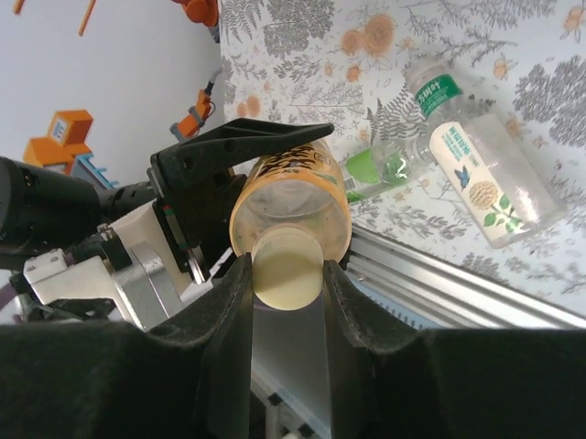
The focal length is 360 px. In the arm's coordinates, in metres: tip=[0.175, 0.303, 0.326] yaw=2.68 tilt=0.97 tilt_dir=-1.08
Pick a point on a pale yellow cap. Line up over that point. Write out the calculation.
Pale yellow cap: pixel (287, 283)
Going straight down, the gripper lands at: (290, 264)
Offset right in the picture ≈ 0.003 m
Offset up in the picture ≈ -0.006 m
Picture right, in the arm's axes = (cos(yaw), sin(yaw)) = (cos(2.68), sin(2.68)) = (-0.895, 0.445)
Picture up, in the arm's axes = (-sin(yaw), cos(yaw)) = (-0.445, -0.895)
Move = offset right × picture right + offset up × picture up = 0.003 × (-0.895, 0.445) + (-0.006) × (-0.445, -0.895) = (0.000, 0.007) m
Goal = tip + move = (0.175, 0.303) + (0.000, 0.007) = (0.175, 0.310) m
Distance to move = √(0.000² + 0.007²) = 0.007 m
Already lined up (within 0.02 m)? 0.007 < 0.02, so yes
